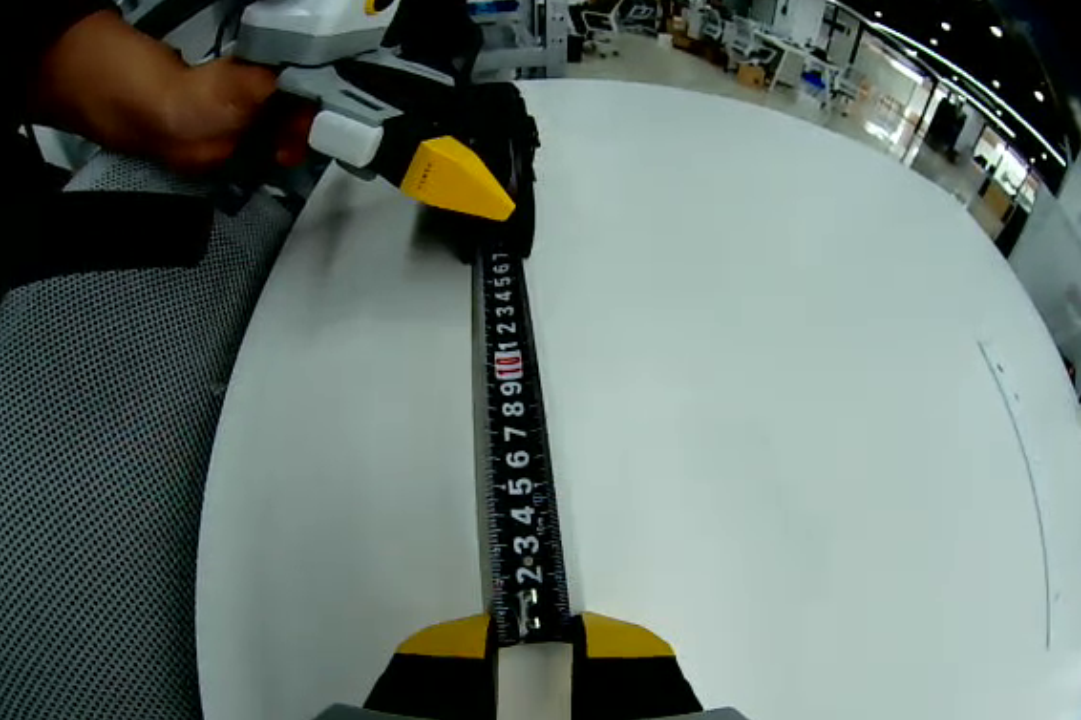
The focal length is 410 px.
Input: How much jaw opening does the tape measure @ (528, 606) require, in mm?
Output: 22 millimetres
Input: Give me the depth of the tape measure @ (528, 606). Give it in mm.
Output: 108 millimetres
